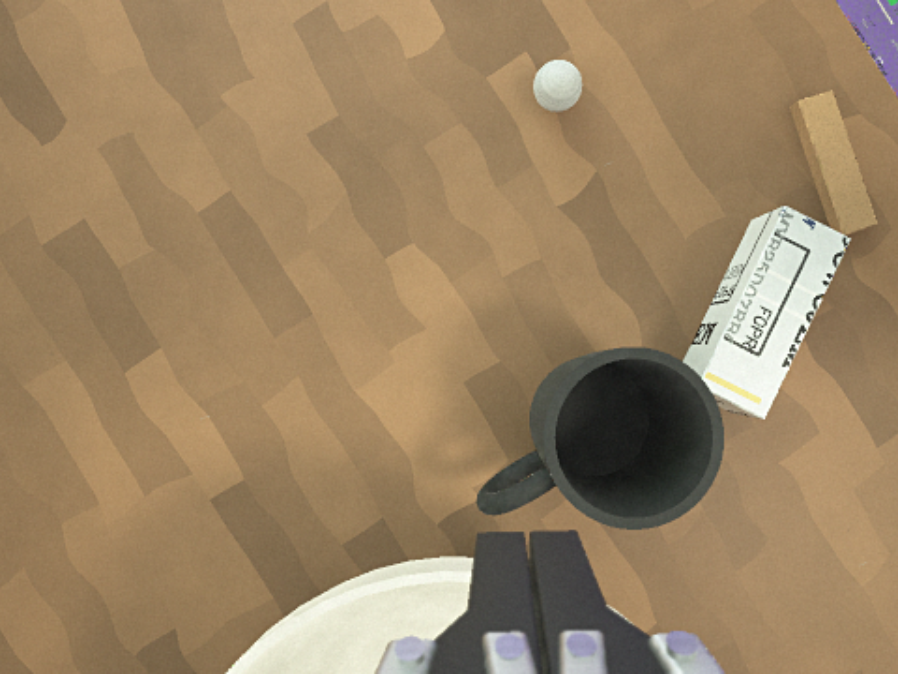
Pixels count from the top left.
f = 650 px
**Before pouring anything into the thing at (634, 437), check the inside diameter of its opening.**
approx. 68 mm

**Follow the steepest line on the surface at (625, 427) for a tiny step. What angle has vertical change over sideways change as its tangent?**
approx. 0 deg

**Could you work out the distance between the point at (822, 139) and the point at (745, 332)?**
approx. 122 mm

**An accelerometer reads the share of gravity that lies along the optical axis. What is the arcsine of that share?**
approx. 88 deg

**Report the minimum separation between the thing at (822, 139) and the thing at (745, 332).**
approx. 14 mm

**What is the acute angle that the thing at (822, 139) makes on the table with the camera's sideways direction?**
approx. 72 deg

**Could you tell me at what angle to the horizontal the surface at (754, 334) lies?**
approx. 0 deg

